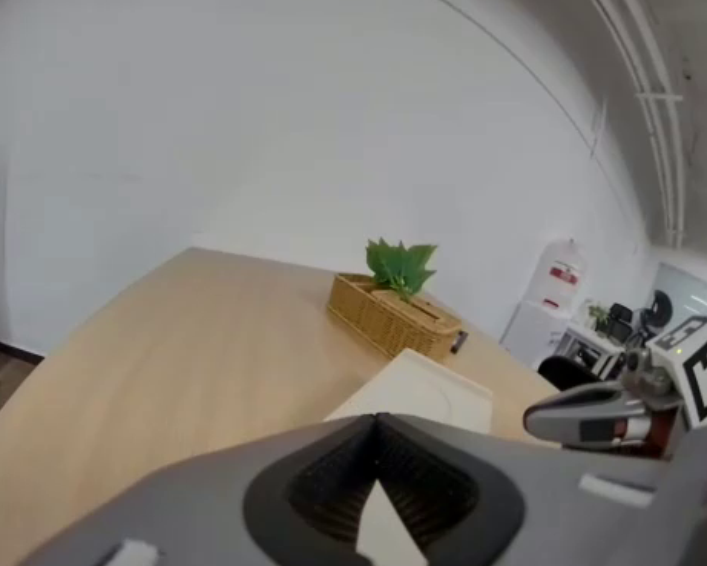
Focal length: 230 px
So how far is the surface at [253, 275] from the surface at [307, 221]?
31.3 centimeters
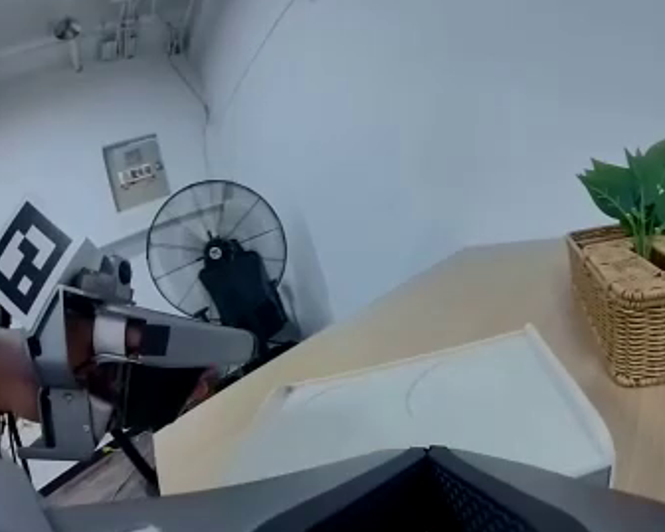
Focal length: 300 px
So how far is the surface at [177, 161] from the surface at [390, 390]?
290.0 centimeters
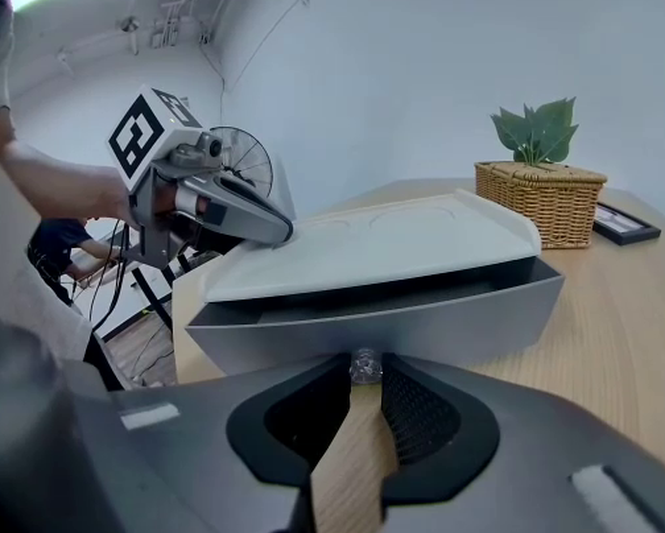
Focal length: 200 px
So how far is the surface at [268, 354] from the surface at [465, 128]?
94.8 centimeters
